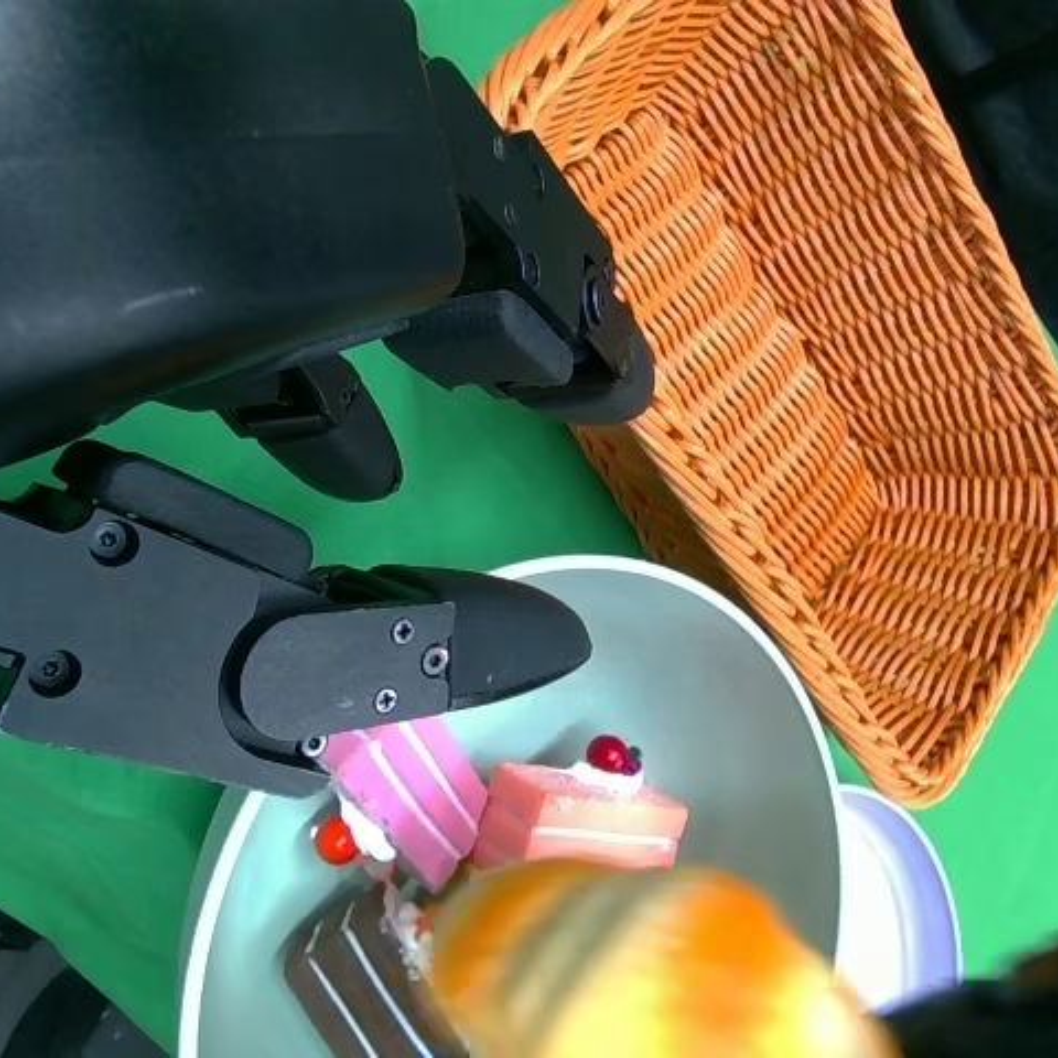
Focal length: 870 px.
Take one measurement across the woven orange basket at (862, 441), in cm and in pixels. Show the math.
True span: about 18.2 cm
Edges: (599, 473), (1017, 283)
Apparent span = sqrt((1017 - 599)^2 + (473 - 283)^2) = 459 px
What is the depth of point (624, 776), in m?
0.278
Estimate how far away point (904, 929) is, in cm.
40.1
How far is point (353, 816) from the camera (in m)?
0.248
